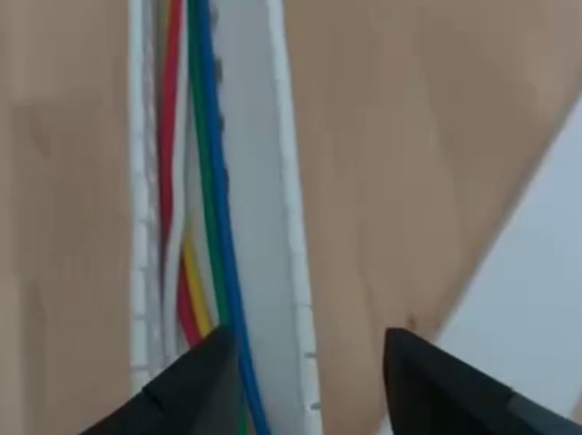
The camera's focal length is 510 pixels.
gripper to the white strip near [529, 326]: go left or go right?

In the photo, the white strip near [529, 326] is found to the right of the gripper.

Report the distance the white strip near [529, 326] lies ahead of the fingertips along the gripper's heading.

Ignoring sideways offset, the white strip near [529, 326] is ahead of the fingertips along the gripper's pointing direction by 7.7 centimetres.

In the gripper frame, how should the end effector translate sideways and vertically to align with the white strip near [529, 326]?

The sideways and vertical offset from the gripper's axis to the white strip near [529, 326] is 9.3 centimetres right and 3.5 centimetres down.

